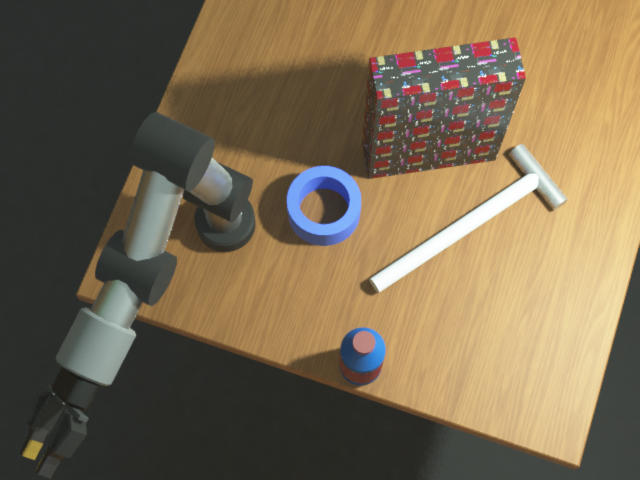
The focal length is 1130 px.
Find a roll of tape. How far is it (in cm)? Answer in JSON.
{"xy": [324, 181], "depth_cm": 169.4}
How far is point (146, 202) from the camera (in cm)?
130.1
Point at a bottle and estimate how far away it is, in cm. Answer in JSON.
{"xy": [361, 356], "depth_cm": 151.8}
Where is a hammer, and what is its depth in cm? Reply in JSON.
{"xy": [477, 217], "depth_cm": 167.9}
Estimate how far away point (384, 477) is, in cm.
245.2
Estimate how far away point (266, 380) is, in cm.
252.3
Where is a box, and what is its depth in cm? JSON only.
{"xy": [440, 106], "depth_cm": 152.0}
